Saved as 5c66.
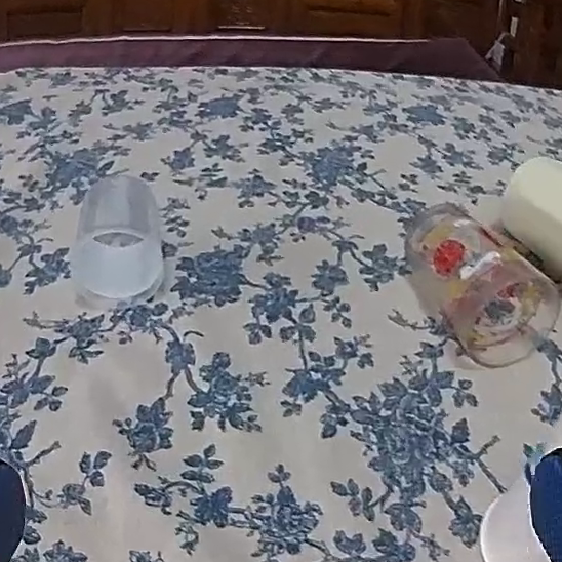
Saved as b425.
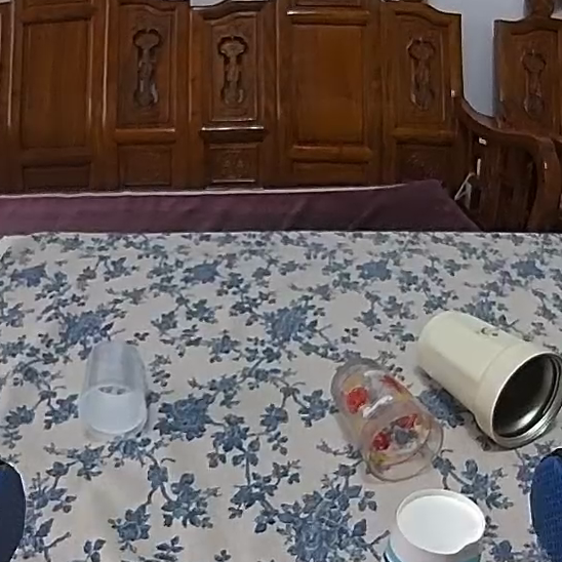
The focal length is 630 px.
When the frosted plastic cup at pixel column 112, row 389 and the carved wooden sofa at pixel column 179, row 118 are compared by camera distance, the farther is the carved wooden sofa.
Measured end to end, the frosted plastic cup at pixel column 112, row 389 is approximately 8.5 centimeters.
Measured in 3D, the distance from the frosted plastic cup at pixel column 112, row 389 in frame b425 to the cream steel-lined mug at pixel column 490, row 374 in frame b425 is 31.3 centimeters.
